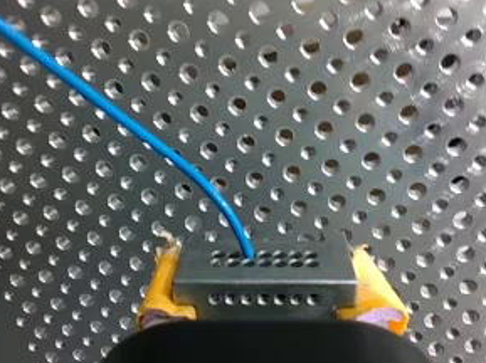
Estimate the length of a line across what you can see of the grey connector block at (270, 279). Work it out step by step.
Real span ≈ 4.0 cm
Edges: (175, 283), (355, 277)
Apparent span = √((355 − 175)² + (283 − 277)²) = 180 px
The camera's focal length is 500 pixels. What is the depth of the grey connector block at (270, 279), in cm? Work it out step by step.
Distance from the camera = focal length × real span / apparent span = 500 × 4.0 / 180 = 11.1 cm
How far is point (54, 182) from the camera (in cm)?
28.4
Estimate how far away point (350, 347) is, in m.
0.08
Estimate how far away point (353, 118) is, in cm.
24.7
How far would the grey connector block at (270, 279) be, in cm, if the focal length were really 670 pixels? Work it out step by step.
Distance from the camera = focal length × real span / apparent span = 670 × 4.0 / 180 = 14.9 cm
